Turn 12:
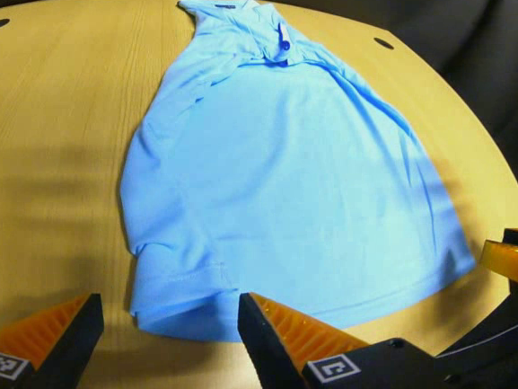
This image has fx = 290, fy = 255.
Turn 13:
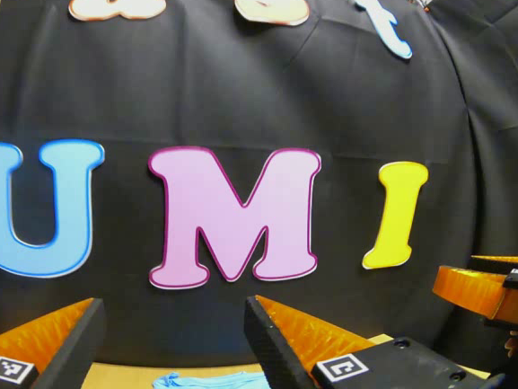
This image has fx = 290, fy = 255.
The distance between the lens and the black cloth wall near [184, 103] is 50.4 cm.
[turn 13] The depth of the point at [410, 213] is 68.2 cm.
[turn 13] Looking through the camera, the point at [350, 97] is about 61.2 cm away.
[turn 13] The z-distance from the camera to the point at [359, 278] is 65.3 cm.
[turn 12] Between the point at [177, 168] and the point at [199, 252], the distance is 7.5 cm.
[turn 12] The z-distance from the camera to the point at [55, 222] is 15.4 cm.
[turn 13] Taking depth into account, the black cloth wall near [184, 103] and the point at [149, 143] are 11.1 cm apart.
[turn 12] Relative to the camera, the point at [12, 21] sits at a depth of 25.9 cm.
